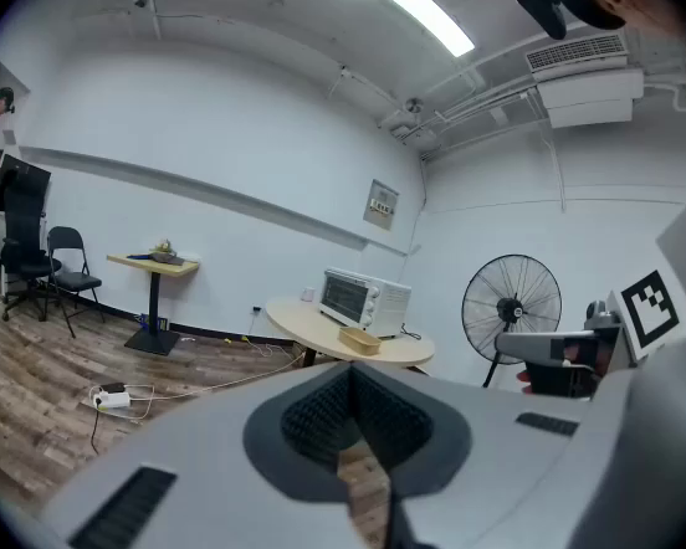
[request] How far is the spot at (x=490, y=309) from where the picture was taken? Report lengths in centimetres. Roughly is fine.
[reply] Roughly 115 centimetres.
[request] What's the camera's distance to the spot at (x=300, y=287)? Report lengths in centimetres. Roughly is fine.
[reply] Roughly 199 centimetres.
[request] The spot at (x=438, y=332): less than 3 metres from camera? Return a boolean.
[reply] True
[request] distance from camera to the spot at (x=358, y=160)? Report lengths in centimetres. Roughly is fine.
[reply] Roughly 197 centimetres.
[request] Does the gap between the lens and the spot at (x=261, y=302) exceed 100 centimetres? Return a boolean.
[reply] True
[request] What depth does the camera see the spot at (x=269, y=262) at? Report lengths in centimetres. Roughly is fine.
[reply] Roughly 181 centimetres.
